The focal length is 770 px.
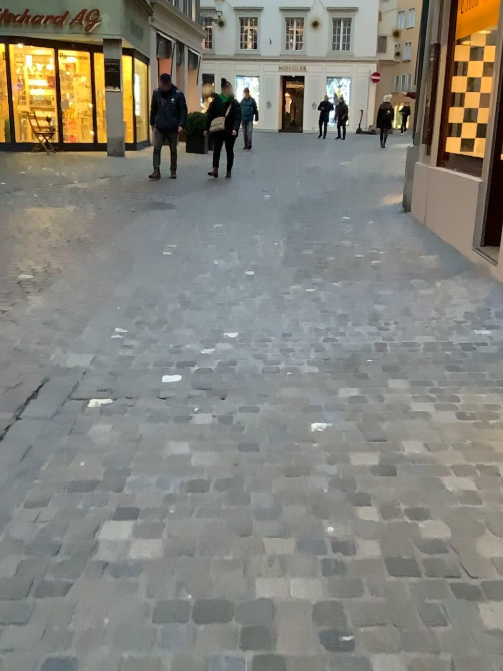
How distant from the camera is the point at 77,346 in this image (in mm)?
4170

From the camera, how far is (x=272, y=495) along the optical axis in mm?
2605

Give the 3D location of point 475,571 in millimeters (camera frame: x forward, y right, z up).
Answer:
(2141, 632, -664)

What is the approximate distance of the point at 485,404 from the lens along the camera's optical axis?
331cm

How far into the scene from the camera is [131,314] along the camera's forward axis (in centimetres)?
474

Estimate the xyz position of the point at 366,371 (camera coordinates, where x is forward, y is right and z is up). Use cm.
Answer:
(375, 56, -18)

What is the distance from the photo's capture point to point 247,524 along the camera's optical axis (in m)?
2.43

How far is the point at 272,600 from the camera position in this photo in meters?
2.04

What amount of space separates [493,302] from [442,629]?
10.8 feet

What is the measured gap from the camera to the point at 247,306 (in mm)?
4883

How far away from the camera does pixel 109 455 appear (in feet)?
9.59

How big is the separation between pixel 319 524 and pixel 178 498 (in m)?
0.50

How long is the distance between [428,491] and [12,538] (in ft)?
4.45

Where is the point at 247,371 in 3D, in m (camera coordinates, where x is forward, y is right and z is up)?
(3.79, -0.02, -0.18)

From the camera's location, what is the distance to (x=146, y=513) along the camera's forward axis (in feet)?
8.21
